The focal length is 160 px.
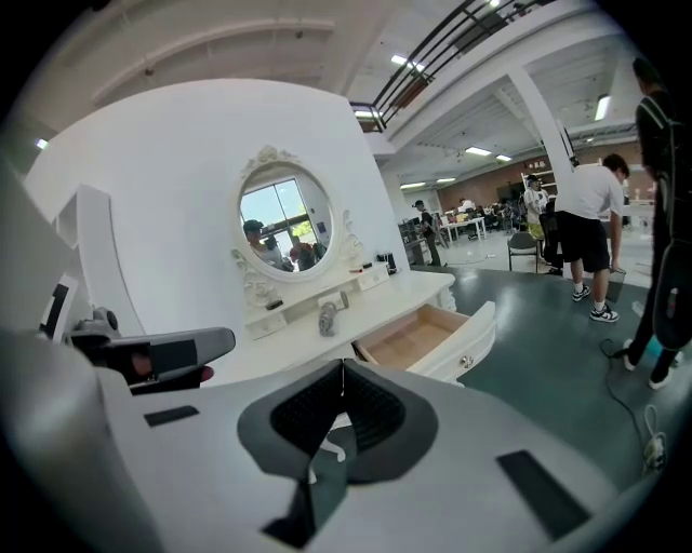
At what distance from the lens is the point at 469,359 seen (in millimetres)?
329

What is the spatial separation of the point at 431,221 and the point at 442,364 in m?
3.62

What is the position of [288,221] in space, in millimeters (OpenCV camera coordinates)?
(-284, -301, 776)

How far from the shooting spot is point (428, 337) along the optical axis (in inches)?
20.14

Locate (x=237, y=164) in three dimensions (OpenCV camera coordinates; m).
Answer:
(-0.524, -0.572, 0.615)

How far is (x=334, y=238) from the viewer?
819 mm

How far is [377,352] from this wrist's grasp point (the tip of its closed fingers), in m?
0.49

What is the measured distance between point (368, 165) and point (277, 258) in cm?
78.1

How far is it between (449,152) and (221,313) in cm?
498.4

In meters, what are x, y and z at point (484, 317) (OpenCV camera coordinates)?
(0.372, 0.095, 0.350)

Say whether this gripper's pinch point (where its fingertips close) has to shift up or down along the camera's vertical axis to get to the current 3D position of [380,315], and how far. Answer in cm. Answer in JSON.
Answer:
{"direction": "down", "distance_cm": 5.9}

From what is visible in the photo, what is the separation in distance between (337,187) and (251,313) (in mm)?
785

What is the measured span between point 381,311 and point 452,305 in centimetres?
34.1

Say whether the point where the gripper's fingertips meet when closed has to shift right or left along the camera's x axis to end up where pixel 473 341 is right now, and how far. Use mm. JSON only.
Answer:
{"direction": "right", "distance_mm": 321}

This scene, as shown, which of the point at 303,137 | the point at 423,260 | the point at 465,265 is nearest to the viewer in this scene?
the point at 303,137

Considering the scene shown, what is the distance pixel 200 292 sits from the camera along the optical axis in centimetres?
62.7

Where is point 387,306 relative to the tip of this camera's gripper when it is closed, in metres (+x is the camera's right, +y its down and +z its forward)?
(0.160, 0.035, 0.455)

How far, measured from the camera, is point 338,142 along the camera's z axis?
0.79 metres

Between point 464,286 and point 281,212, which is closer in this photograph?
point 281,212

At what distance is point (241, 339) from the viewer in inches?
27.11

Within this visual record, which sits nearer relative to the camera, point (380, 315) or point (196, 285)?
point (380, 315)

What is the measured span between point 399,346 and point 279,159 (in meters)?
0.98

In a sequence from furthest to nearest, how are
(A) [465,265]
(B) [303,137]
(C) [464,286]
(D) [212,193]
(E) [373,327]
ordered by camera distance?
(A) [465,265]
(C) [464,286]
(B) [303,137]
(D) [212,193]
(E) [373,327]

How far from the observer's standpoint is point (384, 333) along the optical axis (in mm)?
585

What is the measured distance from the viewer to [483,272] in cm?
220.0

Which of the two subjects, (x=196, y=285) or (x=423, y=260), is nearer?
(x=196, y=285)

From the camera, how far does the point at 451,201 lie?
429.8cm
